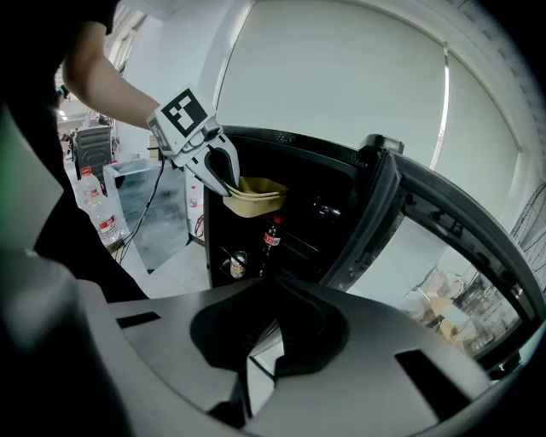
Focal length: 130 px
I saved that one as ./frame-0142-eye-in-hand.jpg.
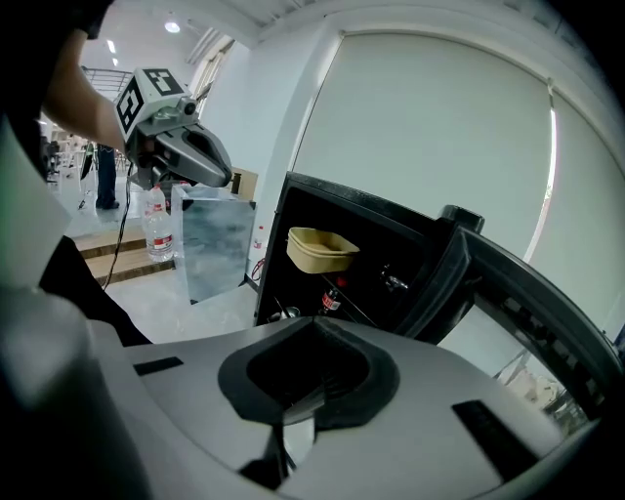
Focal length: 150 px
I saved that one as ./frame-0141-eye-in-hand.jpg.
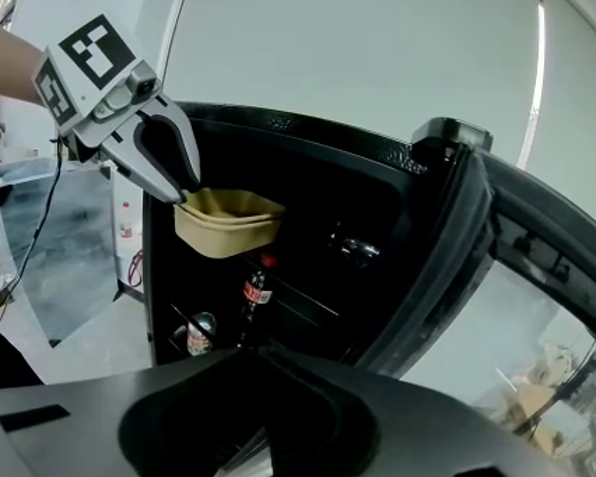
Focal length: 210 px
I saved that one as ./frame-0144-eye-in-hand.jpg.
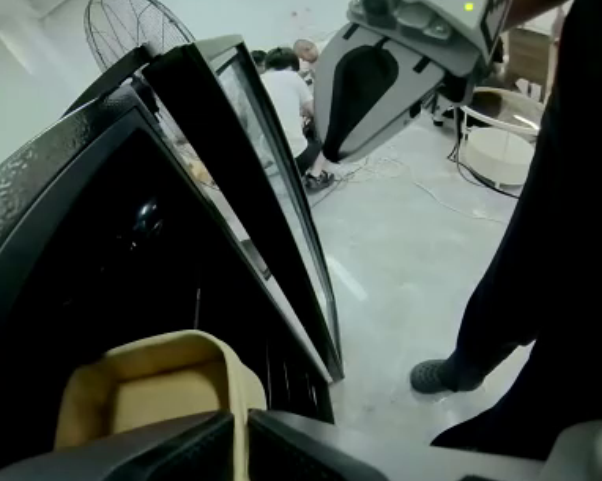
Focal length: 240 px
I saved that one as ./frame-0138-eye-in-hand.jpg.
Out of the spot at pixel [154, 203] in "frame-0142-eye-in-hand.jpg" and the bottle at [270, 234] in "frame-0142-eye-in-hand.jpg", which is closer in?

The bottle at [270, 234] in "frame-0142-eye-in-hand.jpg"

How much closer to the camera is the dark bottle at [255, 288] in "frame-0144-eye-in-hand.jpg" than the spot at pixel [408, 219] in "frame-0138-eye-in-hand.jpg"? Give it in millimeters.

992 mm

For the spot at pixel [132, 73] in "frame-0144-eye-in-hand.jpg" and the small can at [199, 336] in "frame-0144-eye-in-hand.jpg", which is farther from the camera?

The small can at [199, 336] in "frame-0144-eye-in-hand.jpg"

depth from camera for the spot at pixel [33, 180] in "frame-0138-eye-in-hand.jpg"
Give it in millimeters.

Approximately 58 mm

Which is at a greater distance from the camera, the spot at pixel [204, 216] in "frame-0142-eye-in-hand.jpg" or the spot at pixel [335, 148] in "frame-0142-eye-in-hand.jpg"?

The spot at pixel [204, 216] in "frame-0142-eye-in-hand.jpg"

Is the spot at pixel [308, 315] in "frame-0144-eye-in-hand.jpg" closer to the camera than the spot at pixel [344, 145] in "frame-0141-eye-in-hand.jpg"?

Yes

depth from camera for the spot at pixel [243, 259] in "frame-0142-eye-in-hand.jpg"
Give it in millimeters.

Approximately 453 mm

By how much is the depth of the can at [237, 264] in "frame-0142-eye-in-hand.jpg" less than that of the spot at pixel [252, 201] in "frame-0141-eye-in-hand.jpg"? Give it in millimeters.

598 mm

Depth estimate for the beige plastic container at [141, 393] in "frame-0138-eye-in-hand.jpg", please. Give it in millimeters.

Approximately 117 mm

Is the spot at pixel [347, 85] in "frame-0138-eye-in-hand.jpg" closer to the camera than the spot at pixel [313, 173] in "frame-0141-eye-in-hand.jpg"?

Yes

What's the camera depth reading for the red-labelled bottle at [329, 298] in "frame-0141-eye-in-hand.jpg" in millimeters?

Approximately 412 mm

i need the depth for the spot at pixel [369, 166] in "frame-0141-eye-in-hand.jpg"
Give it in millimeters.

Approximately 866 mm

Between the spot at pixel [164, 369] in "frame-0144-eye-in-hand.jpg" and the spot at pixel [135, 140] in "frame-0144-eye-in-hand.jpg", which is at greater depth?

The spot at pixel [135, 140] in "frame-0144-eye-in-hand.jpg"

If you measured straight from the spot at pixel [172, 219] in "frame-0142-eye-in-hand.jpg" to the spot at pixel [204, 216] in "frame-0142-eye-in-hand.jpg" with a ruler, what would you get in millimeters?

Approximately 825 mm

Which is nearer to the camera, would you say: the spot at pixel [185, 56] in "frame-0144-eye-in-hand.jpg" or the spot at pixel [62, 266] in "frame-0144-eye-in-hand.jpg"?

The spot at pixel [62, 266] in "frame-0144-eye-in-hand.jpg"

